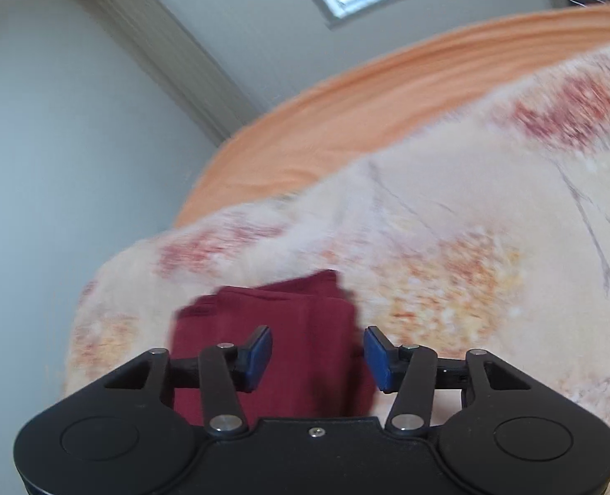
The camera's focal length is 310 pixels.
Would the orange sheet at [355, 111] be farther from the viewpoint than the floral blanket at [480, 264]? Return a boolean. True
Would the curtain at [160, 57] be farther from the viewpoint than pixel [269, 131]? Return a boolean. True
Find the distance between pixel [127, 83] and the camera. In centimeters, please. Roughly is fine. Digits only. 177
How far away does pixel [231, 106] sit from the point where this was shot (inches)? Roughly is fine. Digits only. 85
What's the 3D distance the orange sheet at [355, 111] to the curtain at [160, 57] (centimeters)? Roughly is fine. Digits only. 197
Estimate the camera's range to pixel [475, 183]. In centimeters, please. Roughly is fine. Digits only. 25
